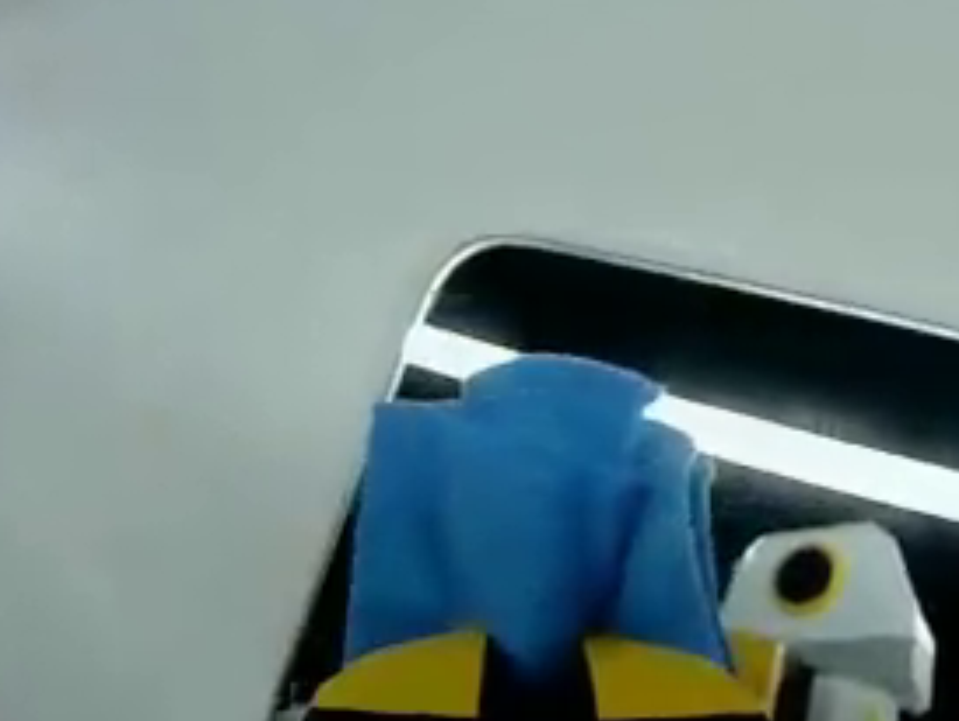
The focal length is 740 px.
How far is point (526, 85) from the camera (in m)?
0.188
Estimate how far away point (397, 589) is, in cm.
11.4
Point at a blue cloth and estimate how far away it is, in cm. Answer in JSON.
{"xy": [533, 516], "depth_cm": 10.8}
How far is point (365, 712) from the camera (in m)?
0.077
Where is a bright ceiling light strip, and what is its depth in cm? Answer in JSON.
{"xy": [743, 439], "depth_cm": 13.1}
